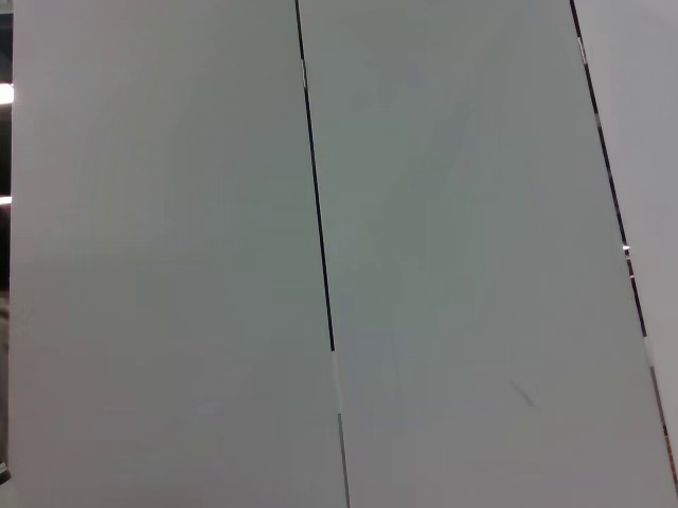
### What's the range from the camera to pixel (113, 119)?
about 33.5 inches

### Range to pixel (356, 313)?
about 31.4 inches

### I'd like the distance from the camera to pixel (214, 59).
about 34.3 inches

